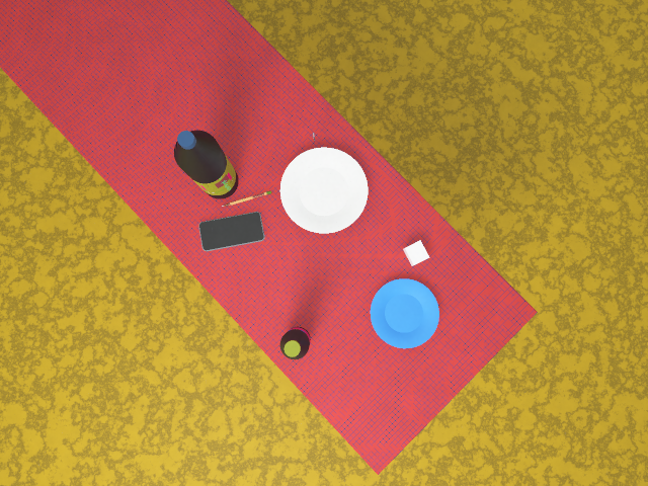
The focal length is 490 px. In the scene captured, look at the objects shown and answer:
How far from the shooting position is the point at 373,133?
6.937 feet

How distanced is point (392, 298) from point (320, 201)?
28.4 cm

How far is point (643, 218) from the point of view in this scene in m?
2.080

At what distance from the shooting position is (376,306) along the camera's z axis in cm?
114.6

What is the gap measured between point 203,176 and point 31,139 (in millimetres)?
1532

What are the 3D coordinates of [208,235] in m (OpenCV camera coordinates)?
(-0.273, -0.018, 1.166)

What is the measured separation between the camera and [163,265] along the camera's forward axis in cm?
203.8

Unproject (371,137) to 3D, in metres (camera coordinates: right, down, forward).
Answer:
(0.201, -0.452, 2.112)

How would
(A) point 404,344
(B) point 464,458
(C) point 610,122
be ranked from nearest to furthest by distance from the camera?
(A) point 404,344, (B) point 464,458, (C) point 610,122

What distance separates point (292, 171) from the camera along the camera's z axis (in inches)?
46.42

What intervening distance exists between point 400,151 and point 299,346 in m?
1.374

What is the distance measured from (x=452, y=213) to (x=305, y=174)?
106.1 centimetres

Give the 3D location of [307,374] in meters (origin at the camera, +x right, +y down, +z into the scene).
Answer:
(-0.038, 0.302, 1.138)

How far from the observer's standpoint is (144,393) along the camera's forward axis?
1.976 m

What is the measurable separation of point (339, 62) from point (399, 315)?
1.386 m

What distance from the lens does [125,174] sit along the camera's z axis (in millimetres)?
1191

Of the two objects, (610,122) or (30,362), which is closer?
(30,362)

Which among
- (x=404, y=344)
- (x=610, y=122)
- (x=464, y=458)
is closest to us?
(x=404, y=344)

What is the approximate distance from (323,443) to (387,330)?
1.020m

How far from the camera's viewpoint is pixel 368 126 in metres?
2.118

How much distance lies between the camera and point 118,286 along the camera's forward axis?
2026mm
